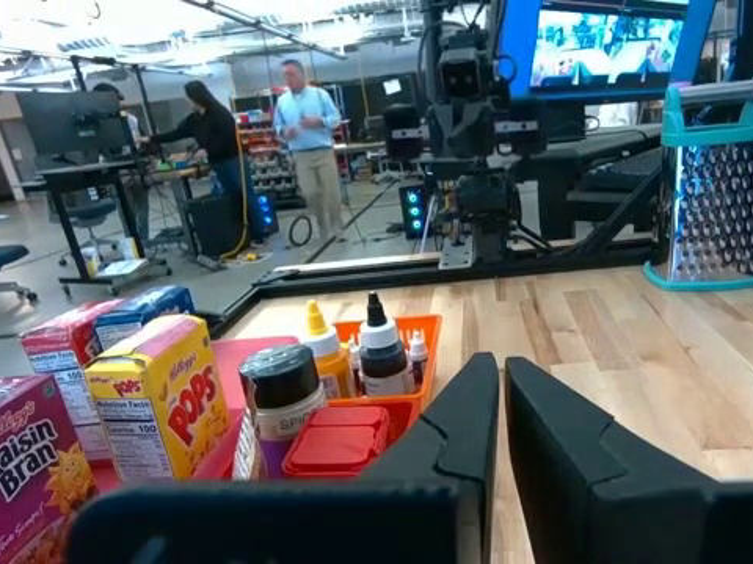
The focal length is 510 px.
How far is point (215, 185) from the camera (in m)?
3.838
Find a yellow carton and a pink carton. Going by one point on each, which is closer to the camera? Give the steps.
Yellow carton: at (151, 376), depth ≈ 30.0 cm
Pink carton: at (18, 467), depth ≈ 27.2 cm
Depths: 27.2 < 30.0
Closer: pink carton
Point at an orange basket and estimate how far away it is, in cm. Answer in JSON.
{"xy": [405, 406], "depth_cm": 34.8}
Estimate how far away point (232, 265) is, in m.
3.696
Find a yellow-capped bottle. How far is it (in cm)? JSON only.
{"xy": [317, 334], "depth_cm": 37.2}
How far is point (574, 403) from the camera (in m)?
0.081
